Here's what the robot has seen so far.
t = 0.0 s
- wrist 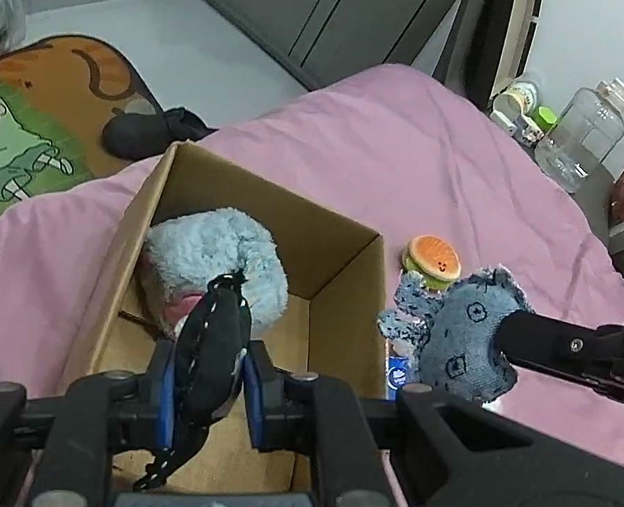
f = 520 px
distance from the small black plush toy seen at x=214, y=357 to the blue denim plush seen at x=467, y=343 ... 11 centimetres.
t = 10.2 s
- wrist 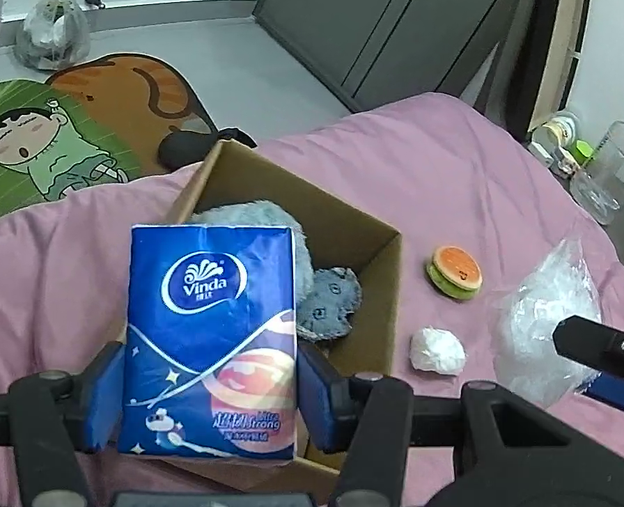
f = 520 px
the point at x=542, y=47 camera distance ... 83 centimetres.
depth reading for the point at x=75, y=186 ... 93 centimetres.
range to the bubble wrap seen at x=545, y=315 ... 21 centimetres.
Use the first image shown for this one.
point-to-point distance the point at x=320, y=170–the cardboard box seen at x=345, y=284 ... 18 centimetres.
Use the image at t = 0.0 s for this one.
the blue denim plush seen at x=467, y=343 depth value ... 20 centimetres.
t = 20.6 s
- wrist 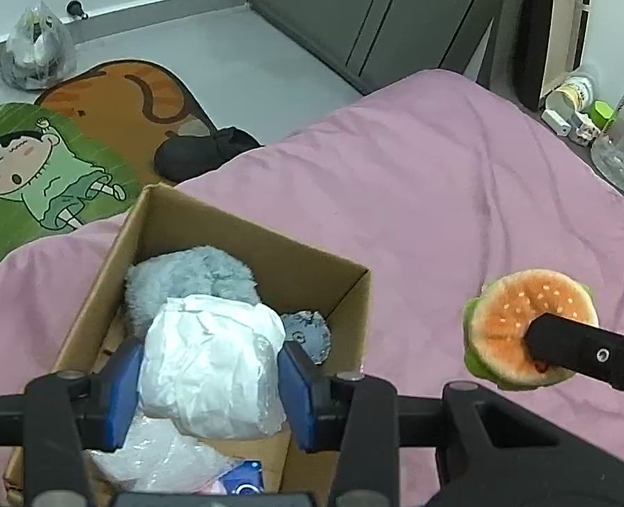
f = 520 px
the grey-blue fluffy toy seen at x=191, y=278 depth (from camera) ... 30 centimetres.
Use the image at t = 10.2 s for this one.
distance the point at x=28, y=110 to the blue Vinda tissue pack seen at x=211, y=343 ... 108 centimetres.
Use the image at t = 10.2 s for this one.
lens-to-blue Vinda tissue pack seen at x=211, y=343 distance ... 13 centimetres.
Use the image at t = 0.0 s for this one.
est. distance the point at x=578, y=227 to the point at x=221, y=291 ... 71 centimetres.
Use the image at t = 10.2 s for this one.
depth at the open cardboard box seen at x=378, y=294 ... 37 centimetres.
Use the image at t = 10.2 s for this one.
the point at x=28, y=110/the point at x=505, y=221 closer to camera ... The point at x=505, y=221.
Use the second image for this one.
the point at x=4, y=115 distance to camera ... 94 centimetres.
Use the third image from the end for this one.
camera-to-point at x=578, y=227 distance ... 70 centimetres.
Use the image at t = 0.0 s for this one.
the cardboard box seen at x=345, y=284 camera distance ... 36 centimetres.
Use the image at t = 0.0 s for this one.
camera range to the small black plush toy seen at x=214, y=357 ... 13 centimetres.
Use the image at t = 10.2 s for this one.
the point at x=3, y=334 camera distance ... 29 centimetres.
